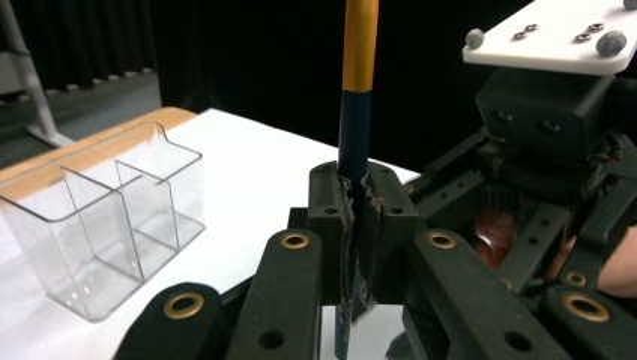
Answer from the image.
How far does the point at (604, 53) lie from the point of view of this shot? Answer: roughly 101 mm
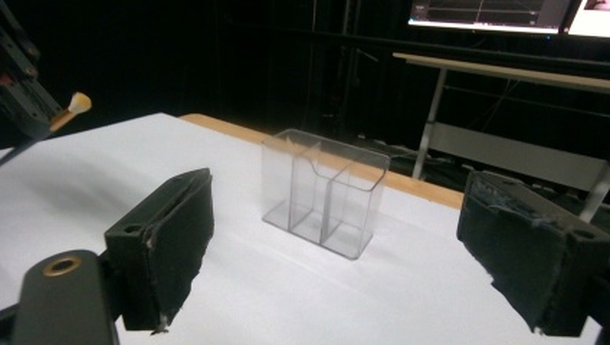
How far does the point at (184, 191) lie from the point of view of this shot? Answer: roughly 79 mm
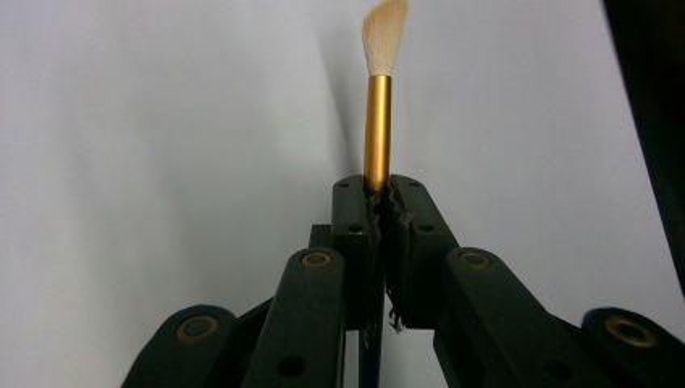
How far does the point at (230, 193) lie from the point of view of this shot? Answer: roughly 131 mm
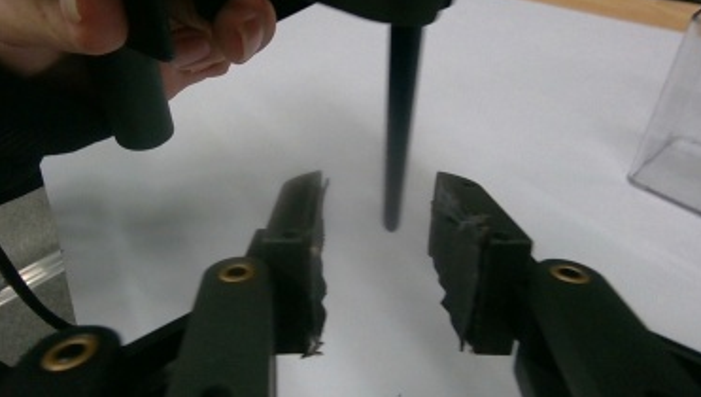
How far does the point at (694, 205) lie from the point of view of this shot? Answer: roughly 230 mm
